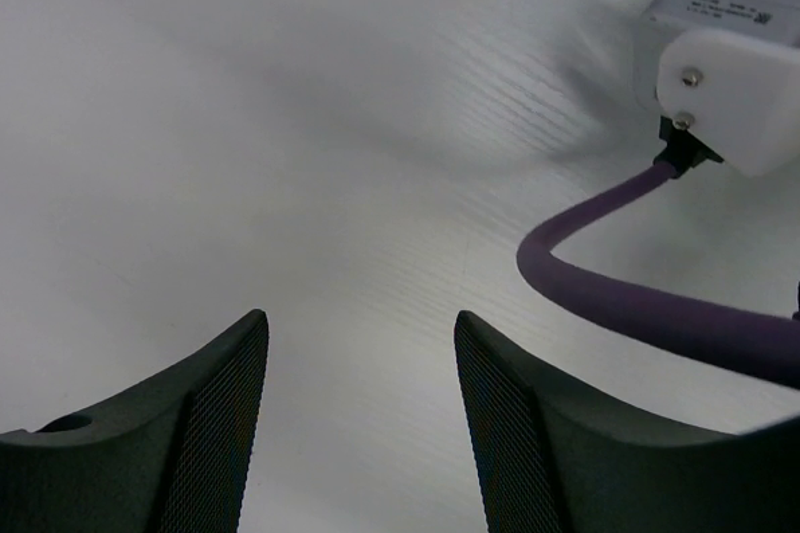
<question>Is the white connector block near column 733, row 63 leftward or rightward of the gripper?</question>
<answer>right</answer>
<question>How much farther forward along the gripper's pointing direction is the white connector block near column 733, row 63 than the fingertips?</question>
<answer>about 1.9 in</answer>
